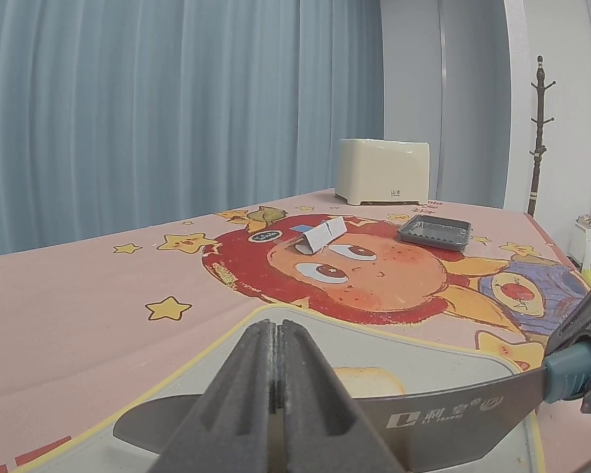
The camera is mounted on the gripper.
Point column 347, row 60 is it farther from camera than point column 385, row 51? no
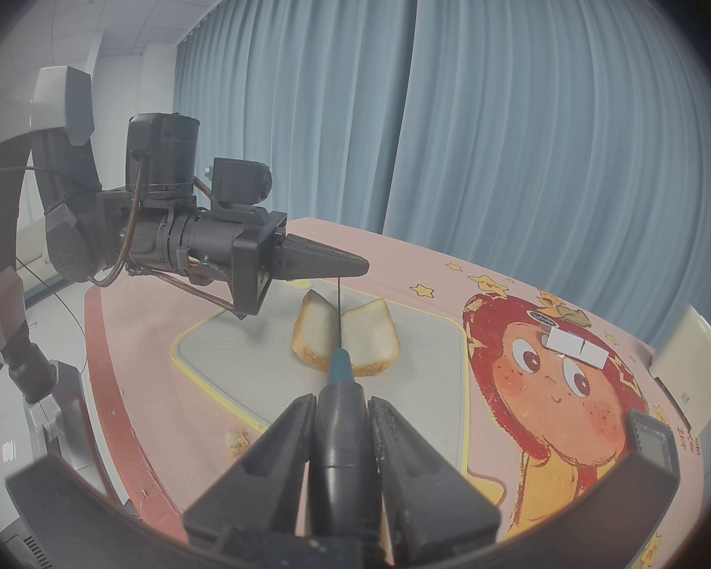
Point column 509, row 243 is it farther from camera than point column 255, row 166? yes
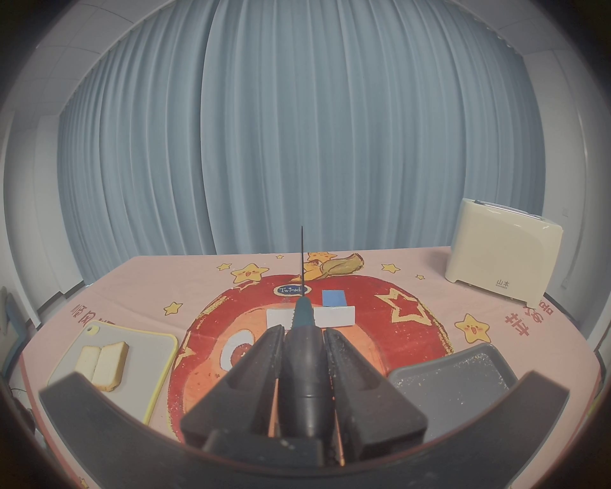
Point column 303, row 136 is it farther from camera than point column 369, row 248? no
